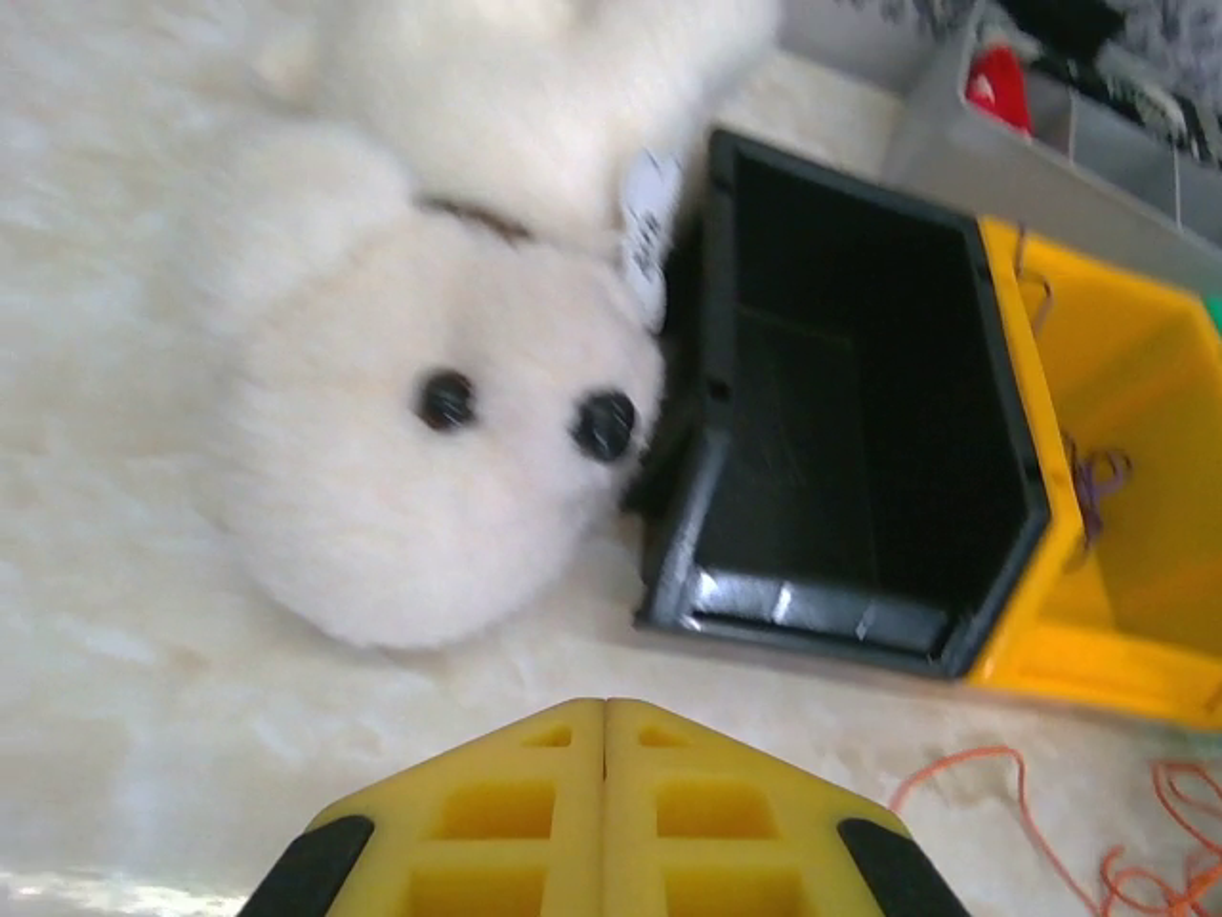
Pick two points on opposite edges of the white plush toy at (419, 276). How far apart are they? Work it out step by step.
Actual size ≈ 11.7 cm
Edge pixels: (194, 207), (657, 350)
Size in the image = sqrt((657 - 194)^2 + (350 - 207)^2) = 485 px
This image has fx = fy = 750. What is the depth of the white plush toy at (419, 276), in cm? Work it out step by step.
Depth = focal length * actual size / size in the image = 750 * 11.7 / 485 = 18.1 cm
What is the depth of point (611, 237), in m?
0.21
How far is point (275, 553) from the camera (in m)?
0.18
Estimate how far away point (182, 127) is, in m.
0.30
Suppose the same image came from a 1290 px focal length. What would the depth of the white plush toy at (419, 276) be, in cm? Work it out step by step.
Depth = focal length * actual size / size in the image = 1290 * 11.7 / 485 = 31.1 cm
